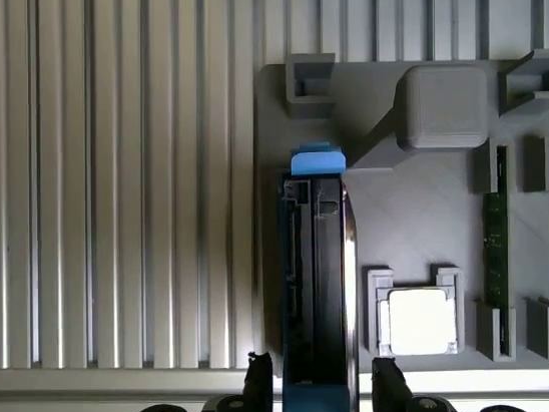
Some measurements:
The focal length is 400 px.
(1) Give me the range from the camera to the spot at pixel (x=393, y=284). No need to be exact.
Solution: Looks like 0.27 meters.
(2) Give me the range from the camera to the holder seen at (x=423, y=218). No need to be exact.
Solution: Looks like 0.27 meters.
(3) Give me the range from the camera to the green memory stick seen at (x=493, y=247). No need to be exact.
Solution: Looks like 0.25 meters.
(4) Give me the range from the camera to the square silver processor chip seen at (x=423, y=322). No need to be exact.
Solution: Looks like 0.25 meters.
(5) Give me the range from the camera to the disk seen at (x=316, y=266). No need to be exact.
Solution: Looks like 0.12 meters.
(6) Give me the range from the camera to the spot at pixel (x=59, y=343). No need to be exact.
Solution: Looks like 0.28 meters.
